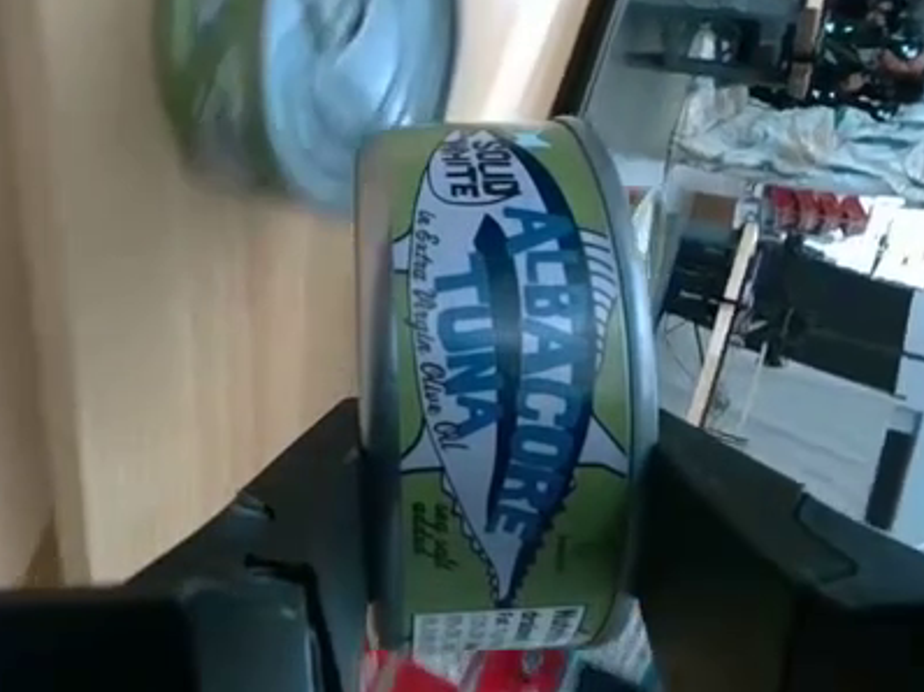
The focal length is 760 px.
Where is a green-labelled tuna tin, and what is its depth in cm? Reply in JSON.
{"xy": [493, 354], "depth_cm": 8.6}
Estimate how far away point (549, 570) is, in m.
0.090
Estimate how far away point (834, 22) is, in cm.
302.6
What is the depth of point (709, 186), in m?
4.543
